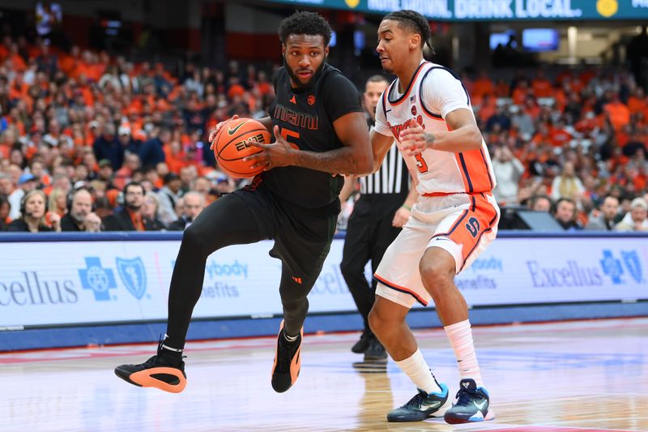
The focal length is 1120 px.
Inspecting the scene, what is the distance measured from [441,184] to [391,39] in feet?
2.93

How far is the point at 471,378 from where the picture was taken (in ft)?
20.2

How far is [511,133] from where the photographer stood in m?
27.3

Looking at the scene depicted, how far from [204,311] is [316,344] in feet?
4.16

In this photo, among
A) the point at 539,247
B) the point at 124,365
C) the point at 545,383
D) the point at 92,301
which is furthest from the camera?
the point at 539,247

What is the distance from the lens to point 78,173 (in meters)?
16.0

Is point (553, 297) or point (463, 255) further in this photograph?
point (553, 297)

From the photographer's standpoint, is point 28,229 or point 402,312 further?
point 28,229

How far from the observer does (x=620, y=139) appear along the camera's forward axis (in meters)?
28.6

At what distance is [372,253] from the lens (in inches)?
387

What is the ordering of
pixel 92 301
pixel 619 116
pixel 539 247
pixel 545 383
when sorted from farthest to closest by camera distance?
1. pixel 619 116
2. pixel 539 247
3. pixel 92 301
4. pixel 545 383

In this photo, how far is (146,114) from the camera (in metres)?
21.4

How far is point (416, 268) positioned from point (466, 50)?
94.4 feet

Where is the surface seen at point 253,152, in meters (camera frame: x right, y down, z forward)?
(-0.39, -0.35, 6.18)

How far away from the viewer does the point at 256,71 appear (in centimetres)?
2944

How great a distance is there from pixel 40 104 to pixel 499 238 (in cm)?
887

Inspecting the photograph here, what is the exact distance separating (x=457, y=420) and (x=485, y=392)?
0.95ft

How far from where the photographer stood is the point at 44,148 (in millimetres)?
17281

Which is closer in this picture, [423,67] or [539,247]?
[423,67]

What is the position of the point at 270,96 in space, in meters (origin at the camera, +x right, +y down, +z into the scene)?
(-1.21, -2.73, 25.47)

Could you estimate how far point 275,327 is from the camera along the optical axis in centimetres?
1246

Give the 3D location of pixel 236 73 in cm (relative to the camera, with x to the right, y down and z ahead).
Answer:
(-209, -339, 2658)

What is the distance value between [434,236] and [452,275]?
270 millimetres
